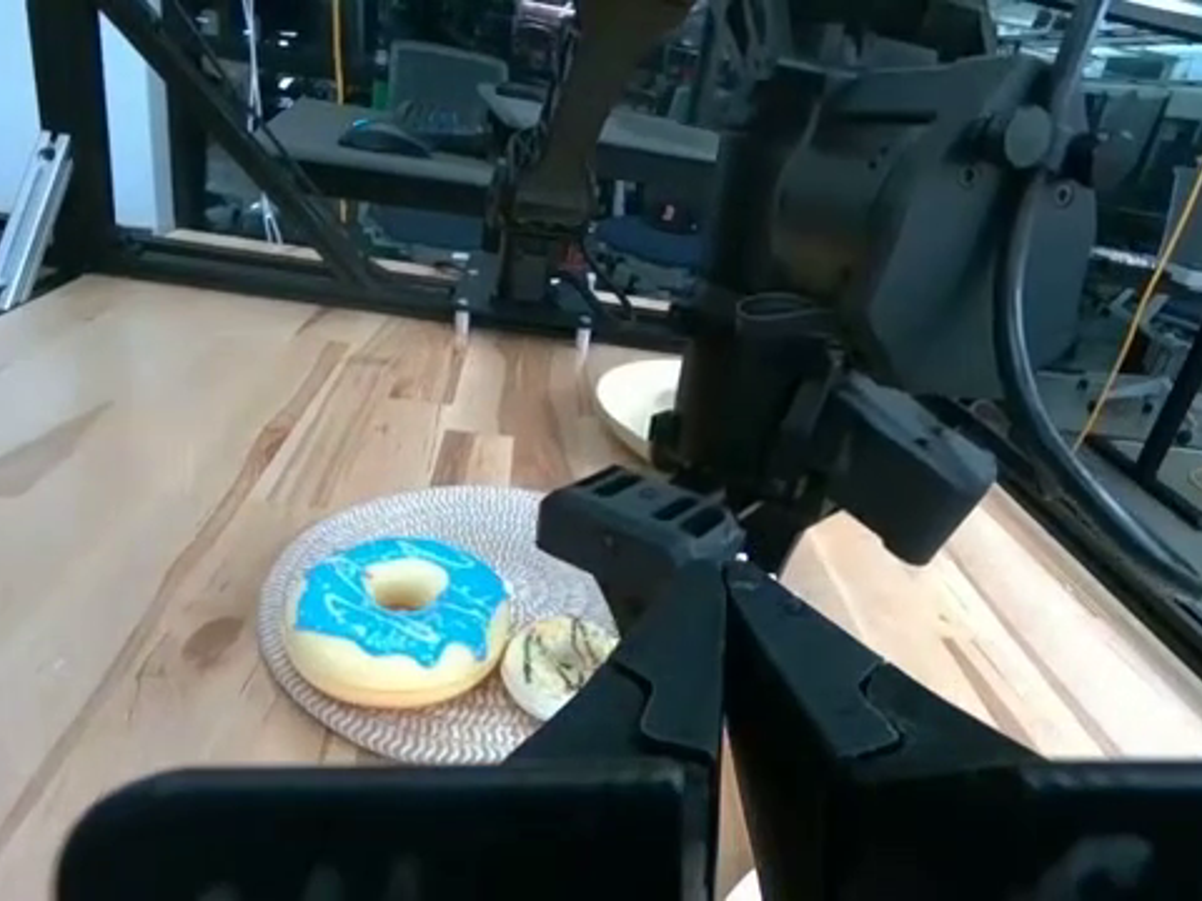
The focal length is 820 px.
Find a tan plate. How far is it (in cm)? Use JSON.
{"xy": [639, 384], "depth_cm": 62.3}
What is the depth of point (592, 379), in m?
0.67
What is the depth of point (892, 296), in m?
0.19
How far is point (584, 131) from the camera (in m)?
0.59
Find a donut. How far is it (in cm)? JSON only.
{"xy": [399, 601], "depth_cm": 31.7}
